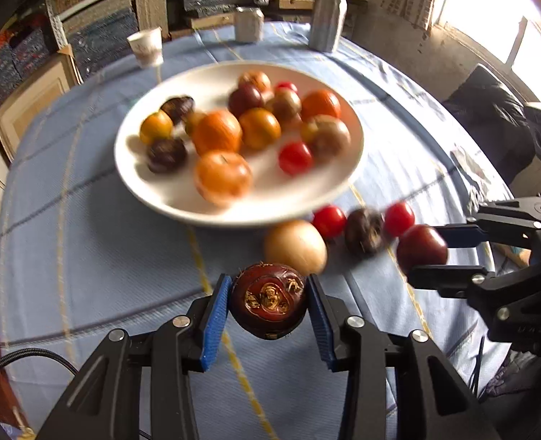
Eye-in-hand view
Question: How far away does pixel column 442, row 175 sit from the point where this was shot? Tell me briefly.
Answer: About 9.0 inches from the camera.

Question: What's the depth to pixel column 247, row 287? Answer in a sentence.
Answer: That's 4.2 inches.

Question: distance camera pixel column 335, row 294
Tell me briefly.
Answer: Roughly 6.3 inches from the viewpoint.

Question: Of pixel column 313, row 402 and pixel column 424, row 322, which lies nearer to the camera? Answer in a sentence.
Answer: The nearer one is pixel column 313, row 402.

Question: In this picture, how far from the camera is pixel column 362, row 146? Tell me briefly.
Answer: Looks like 7.4 inches.

